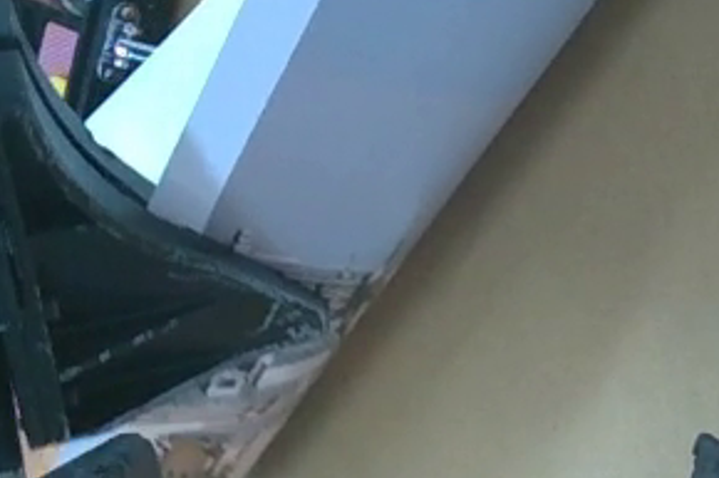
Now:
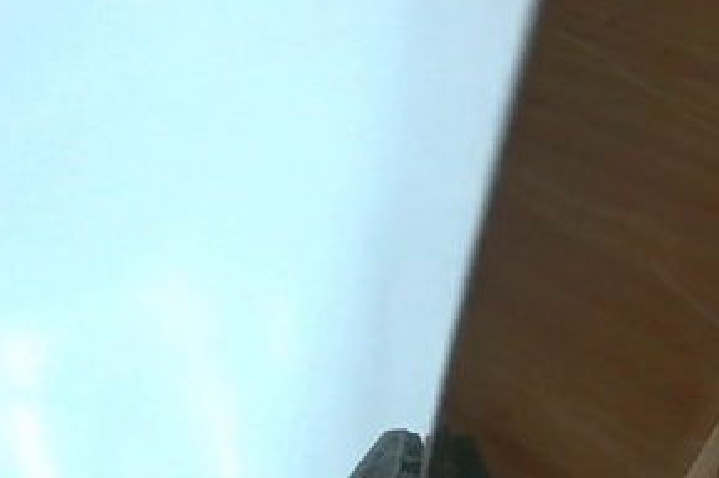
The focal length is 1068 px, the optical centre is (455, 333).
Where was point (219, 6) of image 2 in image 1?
out of view
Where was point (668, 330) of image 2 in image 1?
out of view
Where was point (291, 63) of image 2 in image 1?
out of view
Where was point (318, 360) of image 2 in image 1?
out of view
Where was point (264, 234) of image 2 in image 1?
out of view
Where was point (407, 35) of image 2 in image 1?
out of view
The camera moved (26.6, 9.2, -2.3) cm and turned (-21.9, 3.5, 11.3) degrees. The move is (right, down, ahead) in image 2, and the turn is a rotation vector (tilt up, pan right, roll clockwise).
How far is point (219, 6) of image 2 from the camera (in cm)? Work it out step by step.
In image 1: out of view, so can't triangulate
Estimated depth ≈ 24.0 cm
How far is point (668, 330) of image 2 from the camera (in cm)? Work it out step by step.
In image 1: out of view, so can't triangulate
Estimated depth ≈ 20.6 cm
